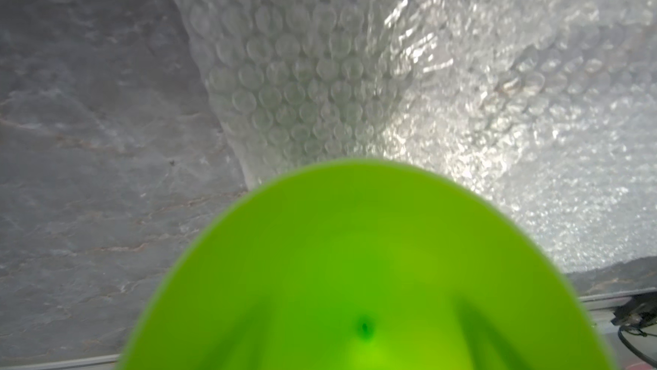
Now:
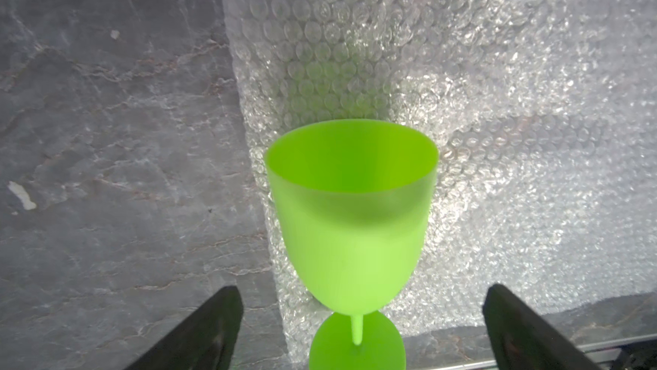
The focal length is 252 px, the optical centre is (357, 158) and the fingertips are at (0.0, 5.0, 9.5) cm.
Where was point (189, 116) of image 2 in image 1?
[103, 18]
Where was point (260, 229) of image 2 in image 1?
[244, 186]
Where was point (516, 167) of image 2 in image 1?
[604, 105]
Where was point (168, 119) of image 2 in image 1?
[70, 23]
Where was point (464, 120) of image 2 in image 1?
[548, 28]
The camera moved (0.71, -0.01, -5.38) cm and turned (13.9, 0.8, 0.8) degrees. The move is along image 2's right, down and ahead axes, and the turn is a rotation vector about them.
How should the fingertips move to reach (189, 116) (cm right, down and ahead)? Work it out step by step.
Same point in image 1: (103, 18)
Lens distortion: small
Without the rotation = (103, 18) rotated by (-13.9, -0.8, -0.8) degrees = (119, 92)
Disparity in x = 119 - 189 = -70 px
Pixels from centre = 119 - 357 = -238 px
Depth = (focal length * move right - pixels from centre * move ahead) / disparity = (252 * 0.71 - (-238) * (-5.38)) / (-70) = (178.92 - 1280.44) / (-70) = -1101.52 / (-70) = 15.7 cm
Right of the camera: about -10.5 cm
Down from the camera: about -2.4 cm
From the fingertips = (right, down, depth) - fingertips = (-10.5, -2.4, 15.7) - (0.0, 5.0, 9.5) = (-10.5, -7.4, 6.2) cm
Between the fingers? no
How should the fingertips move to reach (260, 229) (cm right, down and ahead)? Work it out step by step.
Same point in image 1: (244, 186)
Lens distortion: small
Without the rotation = (244, 186) rotated by (-13.9, -0.8, -0.8) degrees = (234, 253)
Disparity in x = 234 - 260 = -26 px
Pixels from centre = 234 - 357 = -123 px
Depth = (focal length * move right - pixels from centre * move ahead) / disparity = (252 * 0.71 - (-123) * (-5.38)) / (-26) = (178.92 - 661.74) / (-26) = -482.82 / (-26) = 18.6 cm
Right of the camera: about -7.1 cm
Down from the camera: about 4.9 cm
From the fingertips = (right, down, depth) - fingertips = (-7.1, 4.9, 18.6) - (0.0, 5.0, 9.5) = (-7.1, -0.1, 9.1) cm
Between the fingers? no
